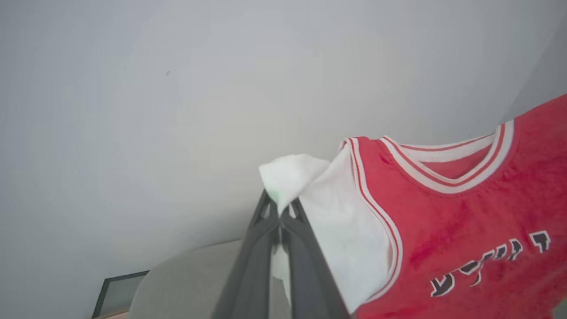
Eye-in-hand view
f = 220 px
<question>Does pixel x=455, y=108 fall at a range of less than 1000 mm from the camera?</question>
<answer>yes</answer>
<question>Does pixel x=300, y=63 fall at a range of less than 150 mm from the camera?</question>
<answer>no</answer>
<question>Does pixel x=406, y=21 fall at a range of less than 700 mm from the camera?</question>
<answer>yes</answer>
